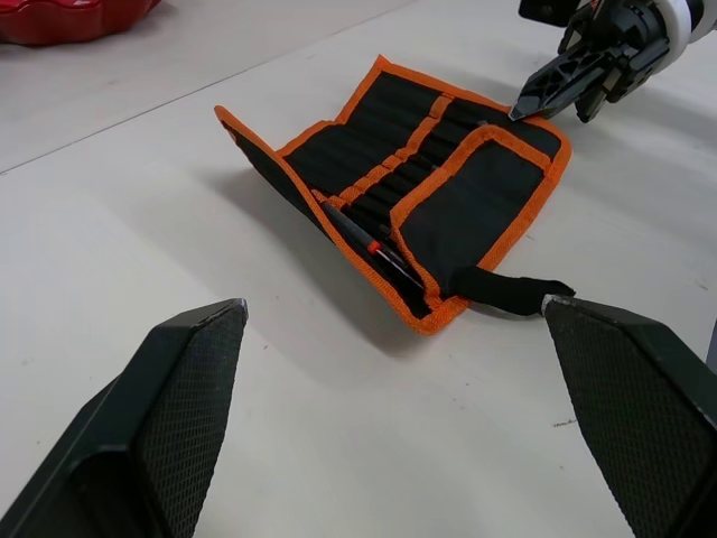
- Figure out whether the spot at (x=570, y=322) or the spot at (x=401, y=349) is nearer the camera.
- the spot at (x=570, y=322)
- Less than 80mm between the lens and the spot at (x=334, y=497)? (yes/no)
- no
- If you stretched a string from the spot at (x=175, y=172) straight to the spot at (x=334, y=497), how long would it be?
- approx. 218mm
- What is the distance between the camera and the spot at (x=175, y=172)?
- approx. 280mm
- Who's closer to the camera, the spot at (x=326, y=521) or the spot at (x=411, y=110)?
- the spot at (x=326, y=521)
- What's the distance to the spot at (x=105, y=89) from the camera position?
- approx. 359mm
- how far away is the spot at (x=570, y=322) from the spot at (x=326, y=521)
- approx. 108mm
